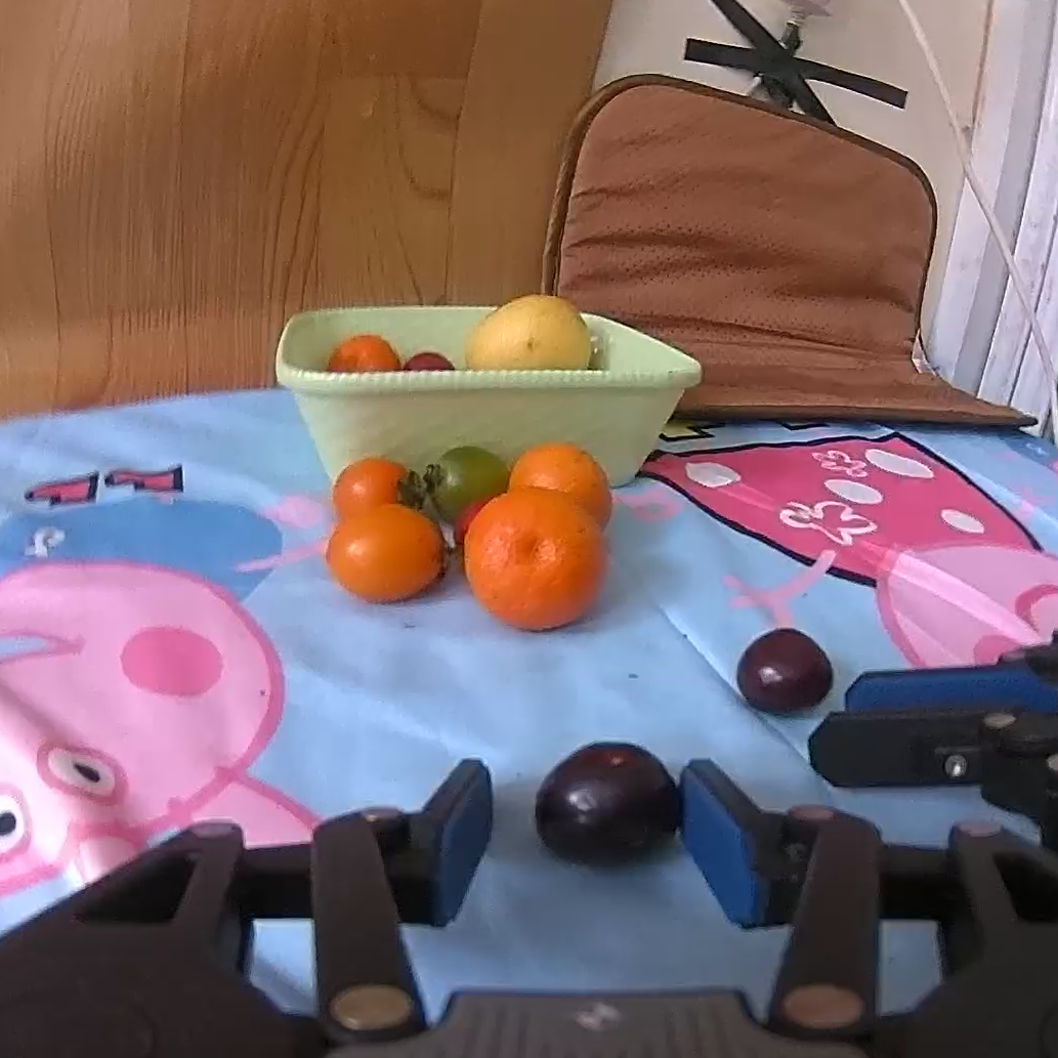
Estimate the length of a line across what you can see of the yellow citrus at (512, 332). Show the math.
Actual span ≈ 6.1 cm
Edges: (470, 332), (591, 332)
Span in pixels = 591 − 470 = 121 px
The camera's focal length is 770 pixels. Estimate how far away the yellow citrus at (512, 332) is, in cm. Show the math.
Distance from the camera = focal length × actual span / span in pixels = 770 × 6.1 / 121 = 38.8 cm
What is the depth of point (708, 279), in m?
0.539
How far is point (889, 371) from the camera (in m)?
0.600
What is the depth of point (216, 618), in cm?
21.1
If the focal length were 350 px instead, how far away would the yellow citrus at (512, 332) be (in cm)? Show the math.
Distance from the camera = focal length × actual span / span in pixels = 350 × 6.1 / 121 = 17.6 cm
